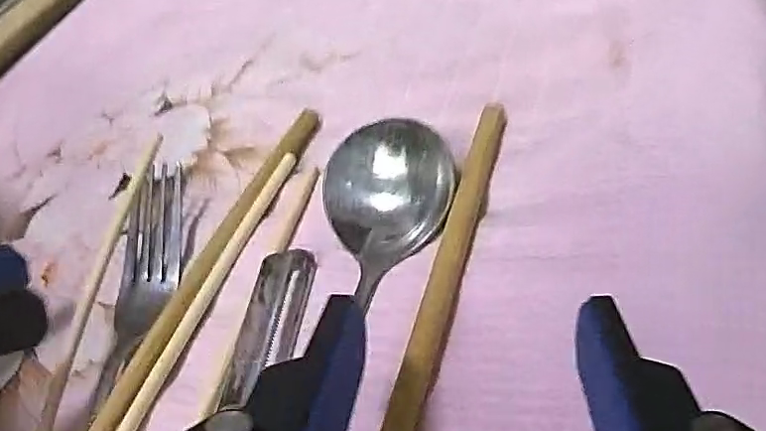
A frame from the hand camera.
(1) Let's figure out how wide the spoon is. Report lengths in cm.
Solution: ~4.5 centimetres
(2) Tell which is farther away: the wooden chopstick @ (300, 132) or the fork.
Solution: the wooden chopstick
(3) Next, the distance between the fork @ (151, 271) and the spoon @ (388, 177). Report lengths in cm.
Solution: ~9.6 centimetres
